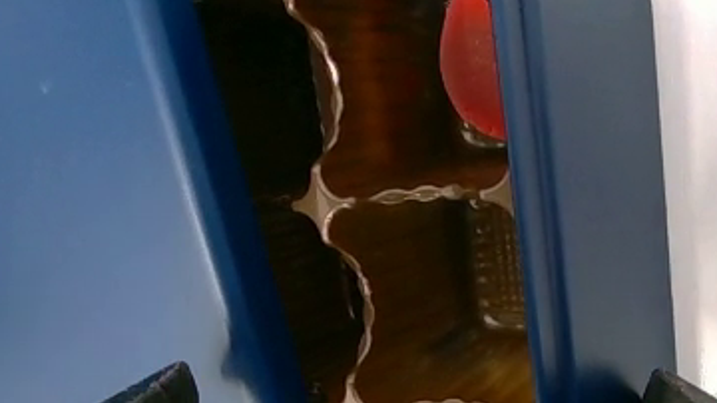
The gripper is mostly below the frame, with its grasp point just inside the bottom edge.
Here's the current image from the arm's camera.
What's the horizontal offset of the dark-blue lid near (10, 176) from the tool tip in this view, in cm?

8.7 cm to the left.

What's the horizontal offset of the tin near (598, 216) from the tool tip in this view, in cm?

3.1 cm to the right.

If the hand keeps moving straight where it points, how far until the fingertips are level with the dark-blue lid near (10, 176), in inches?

1.7 in.

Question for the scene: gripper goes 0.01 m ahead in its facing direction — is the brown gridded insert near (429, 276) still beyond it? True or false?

True.

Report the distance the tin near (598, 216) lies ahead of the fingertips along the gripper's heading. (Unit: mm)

12 mm.

